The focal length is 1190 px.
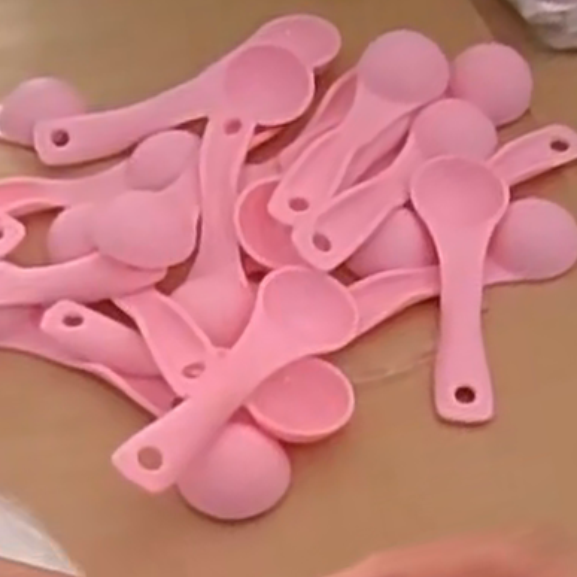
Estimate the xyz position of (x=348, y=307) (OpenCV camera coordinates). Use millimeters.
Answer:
(21, 7, 421)

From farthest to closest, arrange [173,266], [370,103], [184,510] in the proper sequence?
[370,103], [173,266], [184,510]

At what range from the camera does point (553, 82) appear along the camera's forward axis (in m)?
0.519

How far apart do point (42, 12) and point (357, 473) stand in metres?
0.287

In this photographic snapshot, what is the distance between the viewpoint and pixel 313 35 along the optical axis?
0.521 meters

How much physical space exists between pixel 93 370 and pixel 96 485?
1.75 inches

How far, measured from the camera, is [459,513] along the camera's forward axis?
37.9cm

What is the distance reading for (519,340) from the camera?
1.390ft

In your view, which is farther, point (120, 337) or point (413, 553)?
point (120, 337)

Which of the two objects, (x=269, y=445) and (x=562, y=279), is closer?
(x=269, y=445)

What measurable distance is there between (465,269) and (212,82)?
5.23 inches

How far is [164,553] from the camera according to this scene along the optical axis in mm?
373

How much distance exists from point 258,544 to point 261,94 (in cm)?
19.6

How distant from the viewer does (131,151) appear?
19.16 inches

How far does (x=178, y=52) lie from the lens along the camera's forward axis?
0.543 m

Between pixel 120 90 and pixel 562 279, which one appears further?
pixel 120 90

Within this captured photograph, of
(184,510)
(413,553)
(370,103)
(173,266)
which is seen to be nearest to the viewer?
(413,553)

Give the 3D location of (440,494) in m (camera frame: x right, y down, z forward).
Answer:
(0.050, 0.067, 0.385)

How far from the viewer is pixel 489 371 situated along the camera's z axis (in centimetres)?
41.4

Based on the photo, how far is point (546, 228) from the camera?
453mm

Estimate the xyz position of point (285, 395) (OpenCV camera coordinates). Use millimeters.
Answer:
(-1, 36, 397)

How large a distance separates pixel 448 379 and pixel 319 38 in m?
0.181
